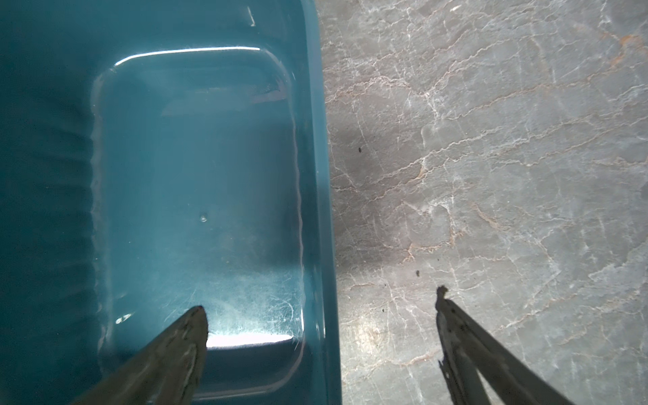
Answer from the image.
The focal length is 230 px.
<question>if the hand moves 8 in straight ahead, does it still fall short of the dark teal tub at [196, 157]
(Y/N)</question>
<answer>N</answer>
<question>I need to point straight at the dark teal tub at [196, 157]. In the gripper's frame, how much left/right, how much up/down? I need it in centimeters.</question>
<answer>To line the gripper up with the dark teal tub at [196, 157] in its own frame, it should move 8.6 cm to the left and 4.1 cm up.</answer>
